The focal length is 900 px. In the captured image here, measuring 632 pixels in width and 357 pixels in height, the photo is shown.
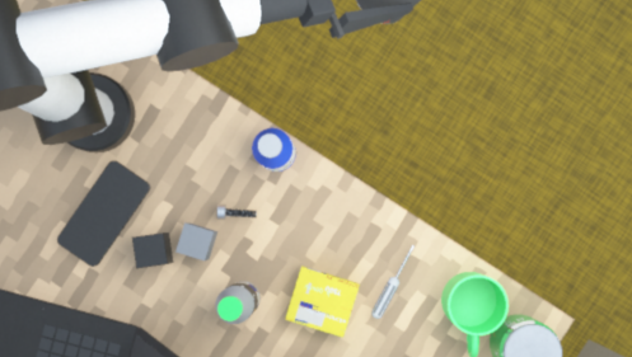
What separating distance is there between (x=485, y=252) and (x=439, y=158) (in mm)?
222

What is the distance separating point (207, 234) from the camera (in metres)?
1.241

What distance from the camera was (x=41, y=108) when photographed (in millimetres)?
1004

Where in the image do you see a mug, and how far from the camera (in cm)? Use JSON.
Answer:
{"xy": [474, 306], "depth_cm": 126.2}

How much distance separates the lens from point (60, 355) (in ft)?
4.165

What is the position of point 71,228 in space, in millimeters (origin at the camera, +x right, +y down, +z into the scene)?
(-345, 70, 1281)

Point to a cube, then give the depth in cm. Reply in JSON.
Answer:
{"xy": [196, 242], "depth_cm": 124.1}

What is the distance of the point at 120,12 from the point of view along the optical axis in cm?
88.1

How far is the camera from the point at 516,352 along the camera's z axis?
115.4 cm

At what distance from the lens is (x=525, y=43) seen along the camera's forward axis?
1910 millimetres

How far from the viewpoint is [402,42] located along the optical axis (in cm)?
191.8

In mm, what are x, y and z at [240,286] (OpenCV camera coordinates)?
(-99, 143, 1190)

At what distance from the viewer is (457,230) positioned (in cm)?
189.6
